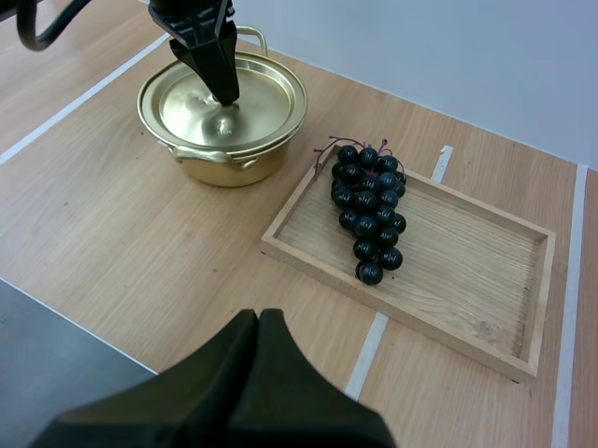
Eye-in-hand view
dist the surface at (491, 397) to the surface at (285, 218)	240 mm.
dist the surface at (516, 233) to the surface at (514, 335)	115 mm.
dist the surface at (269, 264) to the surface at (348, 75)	320 mm.
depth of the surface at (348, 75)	519 mm.
